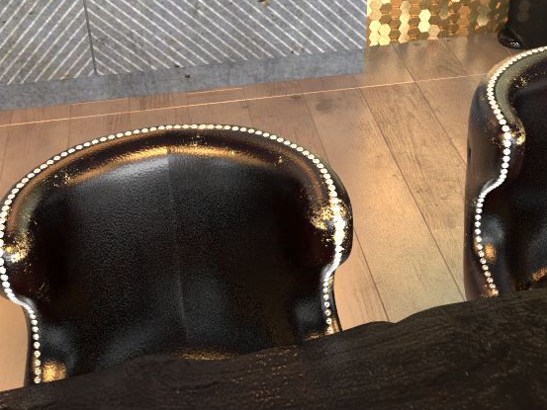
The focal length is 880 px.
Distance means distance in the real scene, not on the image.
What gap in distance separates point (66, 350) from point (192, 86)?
2373 millimetres

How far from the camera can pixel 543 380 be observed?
114 cm

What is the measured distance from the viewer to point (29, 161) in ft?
10.6

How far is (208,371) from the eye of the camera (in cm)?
117

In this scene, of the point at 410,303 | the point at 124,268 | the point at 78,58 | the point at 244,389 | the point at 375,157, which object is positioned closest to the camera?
the point at 244,389

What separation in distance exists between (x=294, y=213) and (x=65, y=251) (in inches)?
13.2

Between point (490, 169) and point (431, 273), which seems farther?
point (431, 273)

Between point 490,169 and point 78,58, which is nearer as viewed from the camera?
point 490,169

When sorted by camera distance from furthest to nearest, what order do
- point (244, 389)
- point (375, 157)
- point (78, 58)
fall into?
1. point (78, 58)
2. point (375, 157)
3. point (244, 389)

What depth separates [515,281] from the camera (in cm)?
151

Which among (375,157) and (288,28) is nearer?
(375,157)

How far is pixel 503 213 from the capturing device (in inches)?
59.4

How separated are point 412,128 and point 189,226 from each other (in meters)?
2.11

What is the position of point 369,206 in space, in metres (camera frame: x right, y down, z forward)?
(0.32, 0.01, 2.95)

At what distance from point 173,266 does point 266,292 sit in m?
0.15

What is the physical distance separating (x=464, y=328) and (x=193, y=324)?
435 mm

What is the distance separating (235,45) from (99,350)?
90.2 inches

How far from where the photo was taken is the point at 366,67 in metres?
3.72

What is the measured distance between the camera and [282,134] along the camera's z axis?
332 centimetres

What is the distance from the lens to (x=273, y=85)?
363cm

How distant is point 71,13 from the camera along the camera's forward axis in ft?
10.8

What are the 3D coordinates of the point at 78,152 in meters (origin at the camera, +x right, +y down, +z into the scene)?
(-0.29, -0.08, 1.28)

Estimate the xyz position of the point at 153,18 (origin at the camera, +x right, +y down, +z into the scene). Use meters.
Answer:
(-0.47, -0.73, 3.36)
